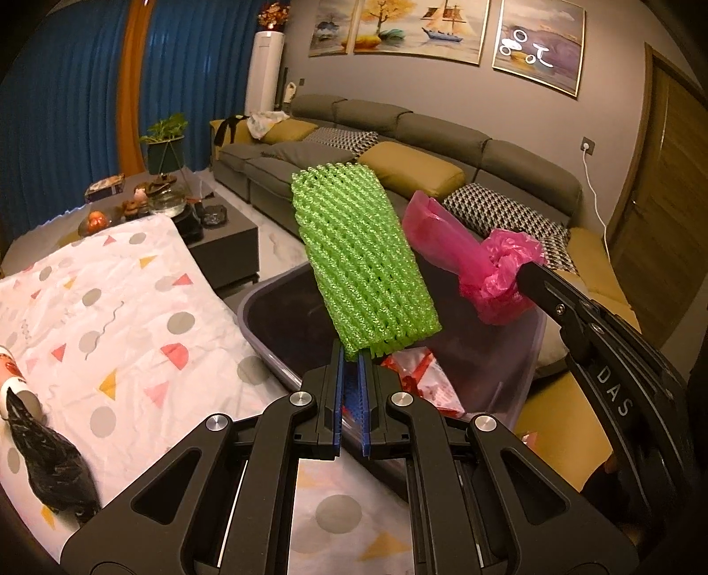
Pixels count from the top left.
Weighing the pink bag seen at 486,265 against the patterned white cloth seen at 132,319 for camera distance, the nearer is the pink bag.
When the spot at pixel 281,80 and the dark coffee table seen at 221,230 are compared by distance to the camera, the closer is the dark coffee table seen at 221,230.
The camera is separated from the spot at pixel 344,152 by 1.640 meters.
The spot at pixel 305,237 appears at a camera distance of 0.137 meters.
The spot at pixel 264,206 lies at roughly 1.742 meters from the camera.
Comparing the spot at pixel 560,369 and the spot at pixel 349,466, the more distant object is the spot at pixel 560,369.
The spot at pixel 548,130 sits 1.123 meters from the camera.
